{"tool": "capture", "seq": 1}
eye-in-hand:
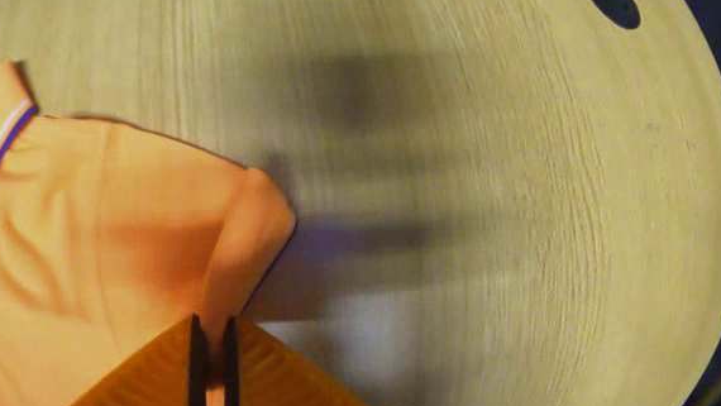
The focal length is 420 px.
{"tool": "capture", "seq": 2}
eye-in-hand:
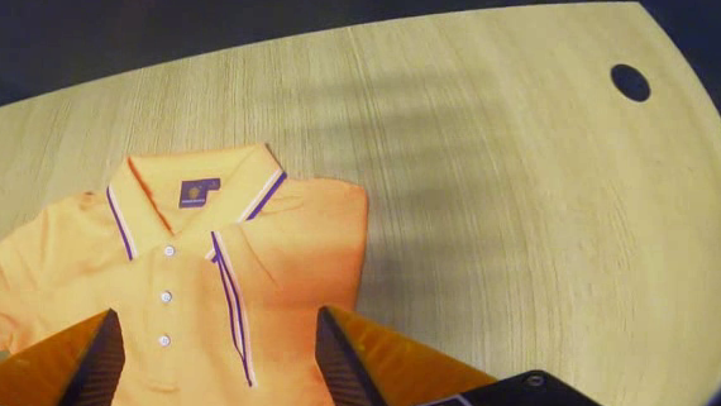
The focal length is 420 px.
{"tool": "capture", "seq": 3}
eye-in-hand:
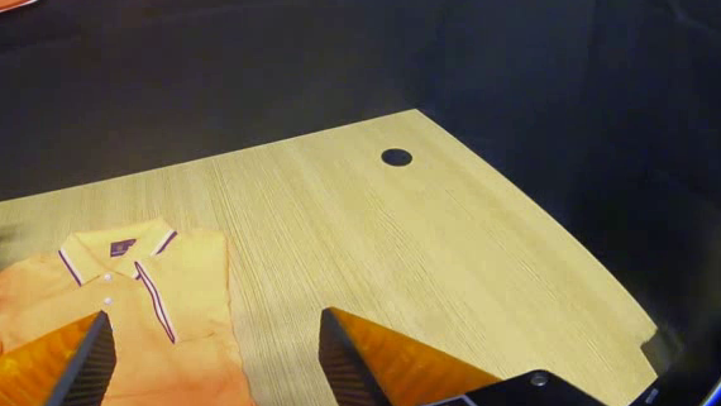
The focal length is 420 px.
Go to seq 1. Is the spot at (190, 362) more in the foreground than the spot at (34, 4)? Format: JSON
{"value": true}
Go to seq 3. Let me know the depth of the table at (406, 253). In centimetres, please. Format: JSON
{"value_cm": 52}
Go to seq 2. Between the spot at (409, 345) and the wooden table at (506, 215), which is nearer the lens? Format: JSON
{"value": "spot at (409, 345)"}
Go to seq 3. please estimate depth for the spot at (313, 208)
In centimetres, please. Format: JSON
{"value_cm": 59}
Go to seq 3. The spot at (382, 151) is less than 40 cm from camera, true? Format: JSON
{"value": false}
